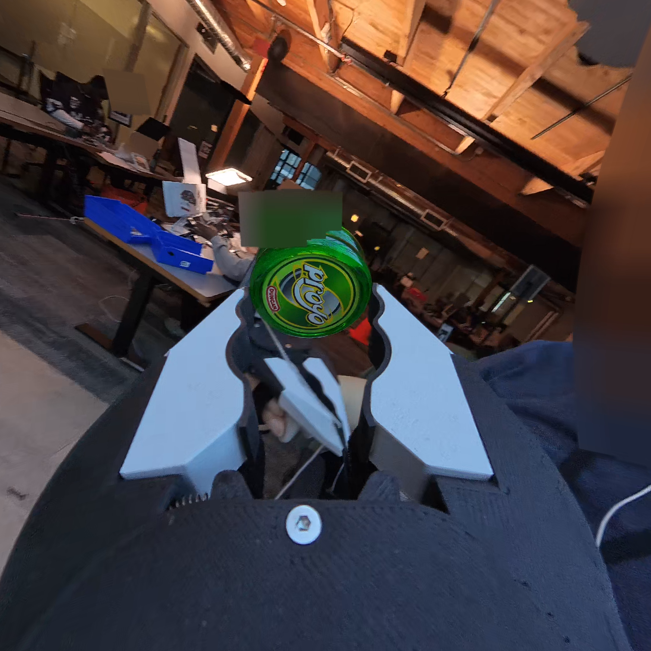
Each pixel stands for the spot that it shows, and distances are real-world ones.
As the crow flies, the point at (583, 182) to the point at (457, 371) is 5.00 meters.
As the crow flies, the point at (516, 474) to the point at (116, 274) is 2.97 meters.
As the crow flies, the point at (82, 218) to the point at (293, 267) is 3.60 meters.
Comparing how far the point at (353, 68) and the point at (82, 218) are from the camera, the farther is the point at (353, 68).
From the lens, the point at (457, 371) is about 0.09 meters away.
